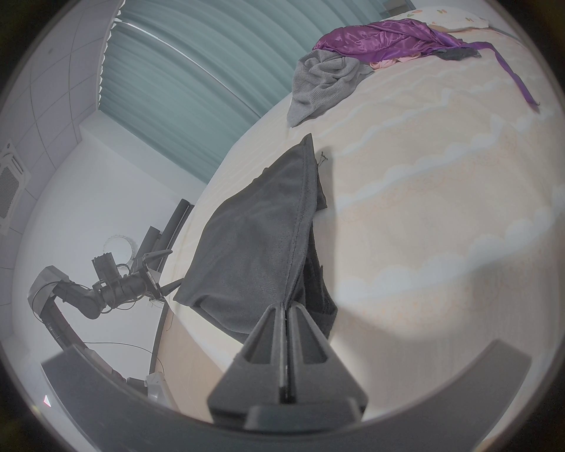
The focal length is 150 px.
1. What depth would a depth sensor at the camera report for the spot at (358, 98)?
approx. 20.0cm
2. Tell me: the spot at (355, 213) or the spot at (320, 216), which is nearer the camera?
the spot at (355, 213)
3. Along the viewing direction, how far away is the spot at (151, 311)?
approx. 183.9cm
